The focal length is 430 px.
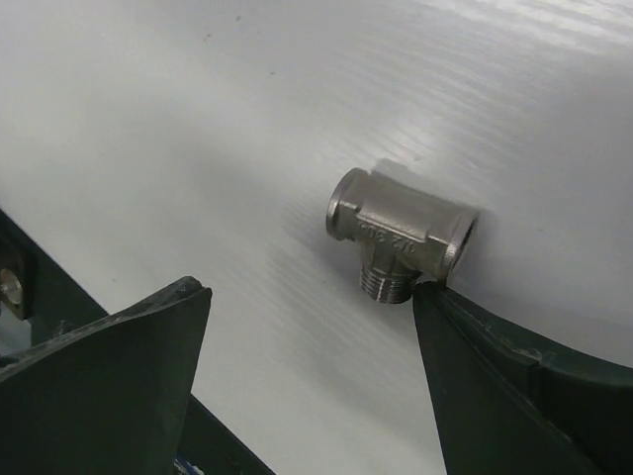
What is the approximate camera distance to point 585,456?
60mm

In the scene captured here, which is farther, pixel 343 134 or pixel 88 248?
pixel 88 248

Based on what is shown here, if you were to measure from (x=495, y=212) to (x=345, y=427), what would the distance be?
124 mm

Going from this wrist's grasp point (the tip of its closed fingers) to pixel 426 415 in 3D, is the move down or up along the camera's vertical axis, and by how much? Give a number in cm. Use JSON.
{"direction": "down", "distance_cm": 5.5}

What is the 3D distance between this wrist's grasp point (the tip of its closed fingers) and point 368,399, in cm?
7.0

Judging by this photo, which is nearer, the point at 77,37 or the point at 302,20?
the point at 302,20

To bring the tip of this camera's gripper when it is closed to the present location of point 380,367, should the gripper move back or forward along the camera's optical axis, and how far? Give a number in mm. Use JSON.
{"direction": "forward", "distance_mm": 29}

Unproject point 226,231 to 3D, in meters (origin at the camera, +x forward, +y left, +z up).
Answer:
(0.203, 0.042, 0.003)

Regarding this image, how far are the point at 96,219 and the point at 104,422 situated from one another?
0.212 metres

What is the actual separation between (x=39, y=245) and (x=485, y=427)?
1.082 ft

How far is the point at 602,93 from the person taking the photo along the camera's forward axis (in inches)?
4.44

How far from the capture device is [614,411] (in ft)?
0.167

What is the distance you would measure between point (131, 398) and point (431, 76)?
122 millimetres

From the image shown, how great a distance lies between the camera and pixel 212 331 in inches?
9.14

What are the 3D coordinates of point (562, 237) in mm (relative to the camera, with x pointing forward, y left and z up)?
(128, -74, 0)

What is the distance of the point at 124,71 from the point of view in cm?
21.0

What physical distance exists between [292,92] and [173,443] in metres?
0.125

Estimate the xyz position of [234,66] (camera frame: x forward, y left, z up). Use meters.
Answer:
(0.174, 0.033, 0.070)

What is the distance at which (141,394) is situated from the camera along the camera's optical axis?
95mm

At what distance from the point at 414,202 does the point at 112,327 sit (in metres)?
0.094

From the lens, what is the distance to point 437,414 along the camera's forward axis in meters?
0.122

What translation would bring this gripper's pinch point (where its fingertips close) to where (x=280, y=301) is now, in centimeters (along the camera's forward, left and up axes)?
(4.9, 1.5, -1.2)

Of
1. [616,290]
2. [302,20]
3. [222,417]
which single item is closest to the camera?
[616,290]

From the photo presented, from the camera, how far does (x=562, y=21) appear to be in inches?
4.44

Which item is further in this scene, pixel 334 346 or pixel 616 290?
pixel 334 346

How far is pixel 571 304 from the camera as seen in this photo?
13.2cm

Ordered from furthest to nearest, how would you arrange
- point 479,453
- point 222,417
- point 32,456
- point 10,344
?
point 10,344 → point 222,417 → point 479,453 → point 32,456
